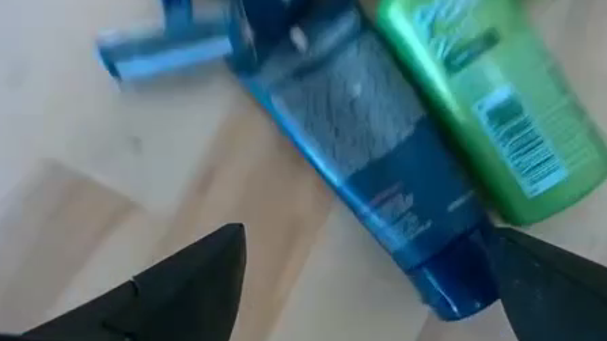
Determine if the slim blue razor seen at (170, 12) sits right or left of the dark blue tube seen at (365, 163) in the picture.
=> Left
For the dark blue tube seen at (365, 163) to reach the slim blue razor seen at (170, 12), which vertical direction in the image does it need to move?
=> Up
